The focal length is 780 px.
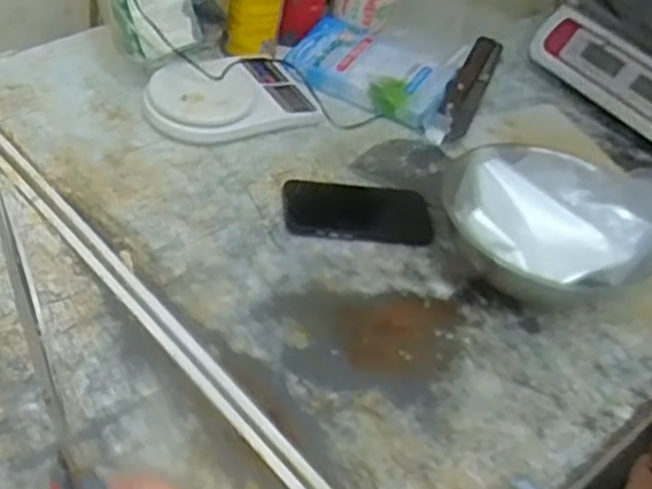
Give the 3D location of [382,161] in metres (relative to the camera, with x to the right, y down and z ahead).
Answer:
(0.059, -0.095, 0.938)

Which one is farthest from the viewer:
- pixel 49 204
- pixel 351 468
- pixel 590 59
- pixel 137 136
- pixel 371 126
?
pixel 590 59

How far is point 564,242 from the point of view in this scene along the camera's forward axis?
78.4cm

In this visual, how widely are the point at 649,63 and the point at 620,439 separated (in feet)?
1.63

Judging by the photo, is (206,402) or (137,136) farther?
(137,136)

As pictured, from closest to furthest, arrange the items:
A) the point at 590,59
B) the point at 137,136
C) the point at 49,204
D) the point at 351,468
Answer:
1. the point at 351,468
2. the point at 49,204
3. the point at 137,136
4. the point at 590,59

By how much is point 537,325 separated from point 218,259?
30.7 centimetres

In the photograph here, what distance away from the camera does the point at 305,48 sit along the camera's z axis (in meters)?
1.03

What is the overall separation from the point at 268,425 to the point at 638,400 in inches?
13.40

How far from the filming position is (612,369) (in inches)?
30.88

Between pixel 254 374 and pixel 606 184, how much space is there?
407mm

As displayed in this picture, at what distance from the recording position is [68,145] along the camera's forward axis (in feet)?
2.74

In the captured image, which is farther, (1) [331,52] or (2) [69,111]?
(1) [331,52]

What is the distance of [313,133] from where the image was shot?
3.080 ft

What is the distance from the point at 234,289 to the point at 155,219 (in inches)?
4.66

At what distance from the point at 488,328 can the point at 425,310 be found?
5.8 cm

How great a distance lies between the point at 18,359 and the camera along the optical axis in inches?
24.41

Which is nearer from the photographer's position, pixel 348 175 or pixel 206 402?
pixel 206 402

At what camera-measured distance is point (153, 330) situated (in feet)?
2.23

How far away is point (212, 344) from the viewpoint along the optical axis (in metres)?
0.69

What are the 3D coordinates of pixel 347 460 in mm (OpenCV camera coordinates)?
(14, 175, 640)

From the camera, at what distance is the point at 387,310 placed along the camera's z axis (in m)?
0.77

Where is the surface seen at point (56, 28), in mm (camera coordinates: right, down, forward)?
(-408, -332, 1134)
